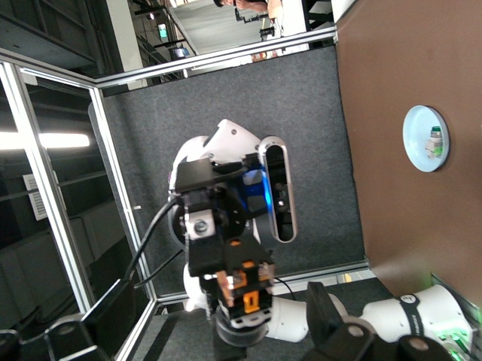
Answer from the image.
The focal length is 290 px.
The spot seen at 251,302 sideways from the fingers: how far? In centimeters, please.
right: 1.6
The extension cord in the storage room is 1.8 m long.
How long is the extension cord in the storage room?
The extension cord is 1.8 m long.
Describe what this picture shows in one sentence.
A robot arm with a camera and a black gripper is seen in a metal-framed workspace with grey panels, next to a brown surface holding a pale round dish with a small container in it.
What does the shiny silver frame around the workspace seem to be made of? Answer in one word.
Metal
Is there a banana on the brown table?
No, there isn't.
